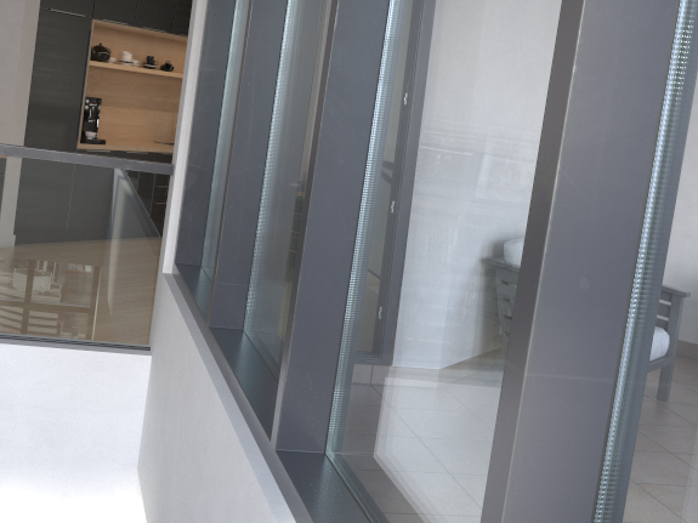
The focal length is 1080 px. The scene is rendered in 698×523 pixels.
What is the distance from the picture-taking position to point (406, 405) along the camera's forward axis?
6.96ft

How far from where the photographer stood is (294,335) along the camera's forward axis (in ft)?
8.40

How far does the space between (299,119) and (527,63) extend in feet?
5.36

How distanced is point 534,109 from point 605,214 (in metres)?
0.39

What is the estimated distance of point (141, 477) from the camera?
492 cm

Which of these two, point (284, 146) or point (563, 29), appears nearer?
point (563, 29)

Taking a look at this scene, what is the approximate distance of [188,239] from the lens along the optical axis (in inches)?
194

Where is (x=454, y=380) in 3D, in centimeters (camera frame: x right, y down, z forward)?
(18, 20, 190)

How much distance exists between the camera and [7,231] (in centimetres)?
488

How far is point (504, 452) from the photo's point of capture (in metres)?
1.38

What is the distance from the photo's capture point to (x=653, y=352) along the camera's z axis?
131 centimetres

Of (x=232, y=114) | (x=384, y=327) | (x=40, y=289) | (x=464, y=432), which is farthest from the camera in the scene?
(x=40, y=289)

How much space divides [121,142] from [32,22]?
1.84 metres

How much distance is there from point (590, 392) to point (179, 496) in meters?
2.60

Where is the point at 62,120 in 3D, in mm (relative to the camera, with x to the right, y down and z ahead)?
(-2350, -1152, 8660)

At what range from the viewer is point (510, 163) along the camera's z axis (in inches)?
69.0

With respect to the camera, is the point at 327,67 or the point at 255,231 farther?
the point at 255,231

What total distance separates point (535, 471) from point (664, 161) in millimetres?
412

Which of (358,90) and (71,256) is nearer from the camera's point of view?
(358,90)

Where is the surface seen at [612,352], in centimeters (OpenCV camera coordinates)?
(33, 11, 137)

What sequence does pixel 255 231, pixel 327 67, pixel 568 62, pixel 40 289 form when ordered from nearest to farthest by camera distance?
pixel 568 62 < pixel 327 67 < pixel 255 231 < pixel 40 289

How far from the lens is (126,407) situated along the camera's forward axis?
507cm

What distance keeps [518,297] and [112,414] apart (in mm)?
3965
